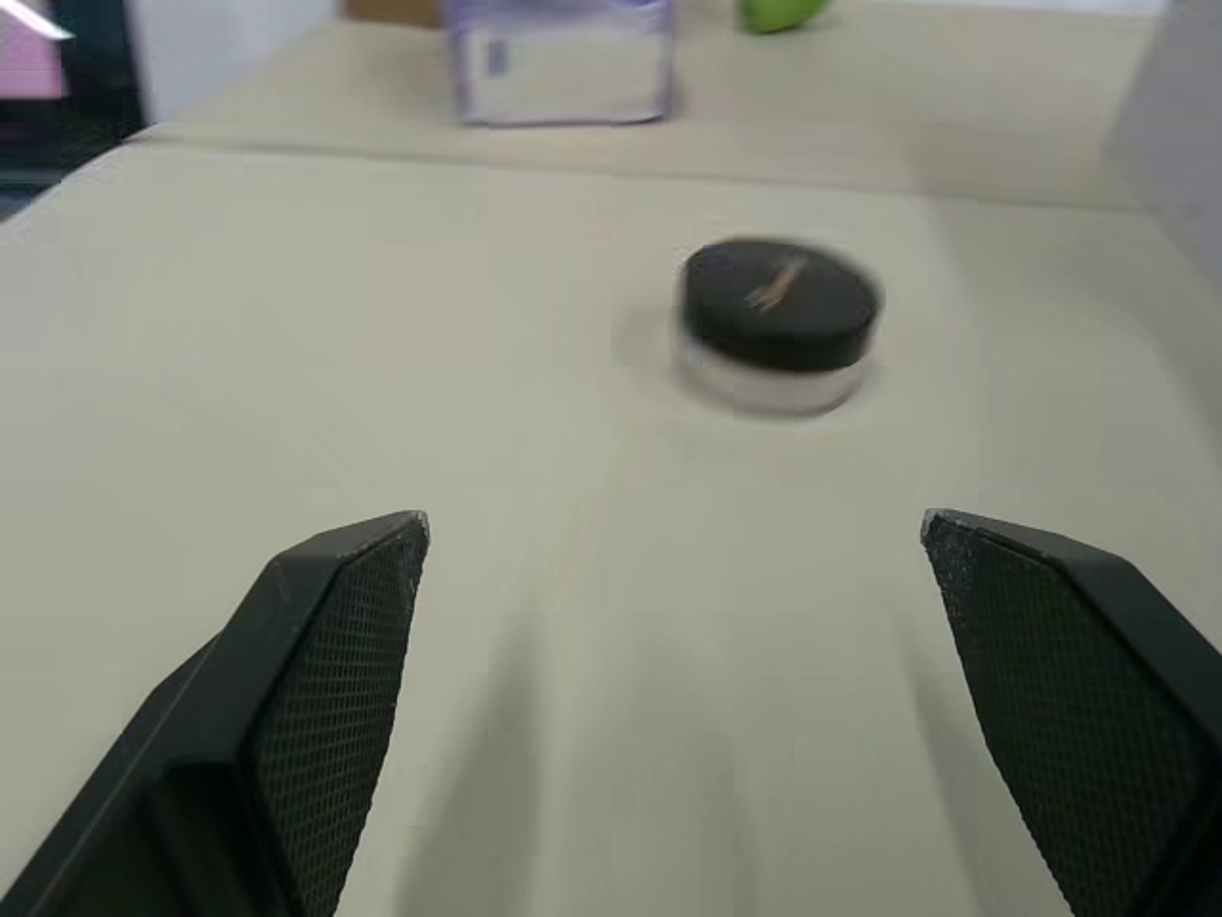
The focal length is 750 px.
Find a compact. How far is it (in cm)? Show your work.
Location: (778, 316)
Edge pixels: (680, 318), (871, 335)
Apparent span = √((871 - 680)² + (335 - 318)²) = 192 px
True span ≈ 4.9 cm
Distance from the camera = focal length · true span / apparent span = 750 · 4.9 / 192 = 19.1 cm
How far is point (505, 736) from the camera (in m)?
0.13
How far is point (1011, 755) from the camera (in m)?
0.08
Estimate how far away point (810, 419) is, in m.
0.20
